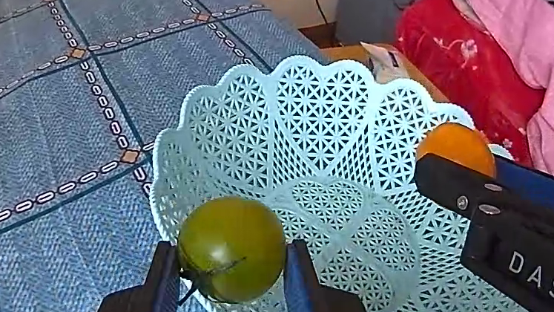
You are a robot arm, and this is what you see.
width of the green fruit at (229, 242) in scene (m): 0.028
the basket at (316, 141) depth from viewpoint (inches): 12.1
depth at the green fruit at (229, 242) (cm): 11.4
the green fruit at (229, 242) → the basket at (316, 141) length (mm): 203
